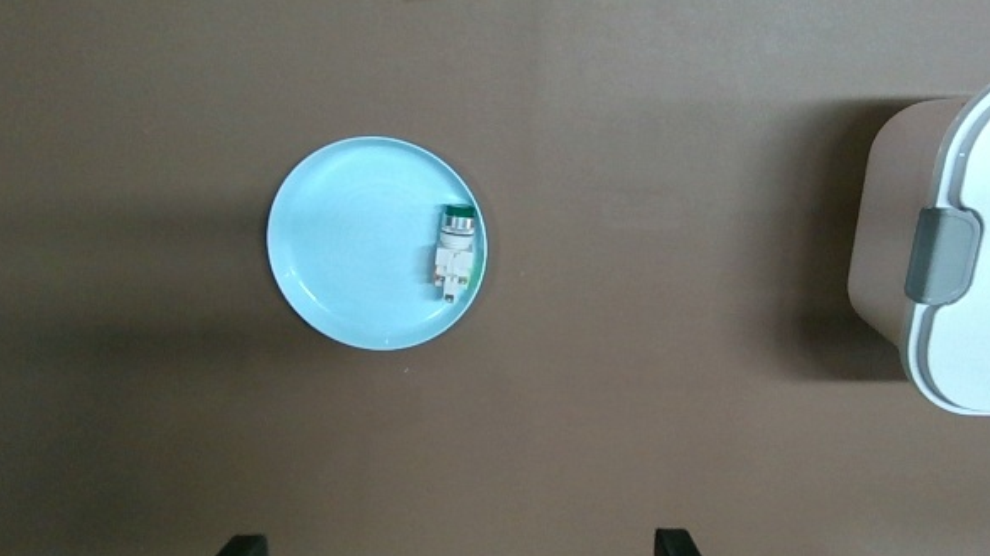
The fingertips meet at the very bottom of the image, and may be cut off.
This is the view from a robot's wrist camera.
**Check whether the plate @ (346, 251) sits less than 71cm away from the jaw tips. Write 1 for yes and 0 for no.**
1

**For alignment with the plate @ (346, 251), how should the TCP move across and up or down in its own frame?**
left by 12.9cm / up by 6.8cm

